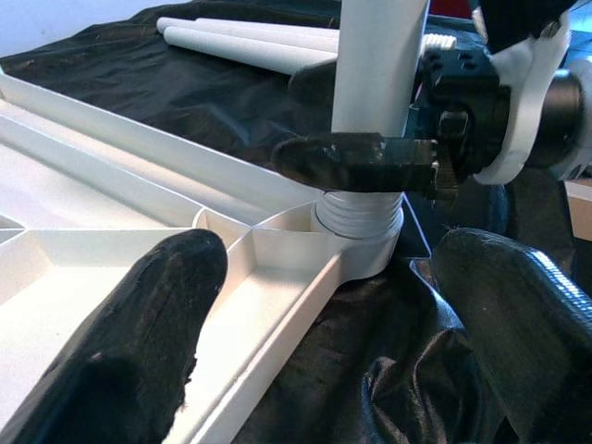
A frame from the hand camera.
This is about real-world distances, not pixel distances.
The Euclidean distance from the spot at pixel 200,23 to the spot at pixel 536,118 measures 522 mm.
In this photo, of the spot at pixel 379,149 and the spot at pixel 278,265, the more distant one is the spot at pixel 278,265.
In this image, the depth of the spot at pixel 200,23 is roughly 544 mm.
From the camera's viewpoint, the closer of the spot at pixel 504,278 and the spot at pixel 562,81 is the spot at pixel 504,278.
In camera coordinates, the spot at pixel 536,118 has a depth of 152 mm.
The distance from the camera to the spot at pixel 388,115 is 168 mm.
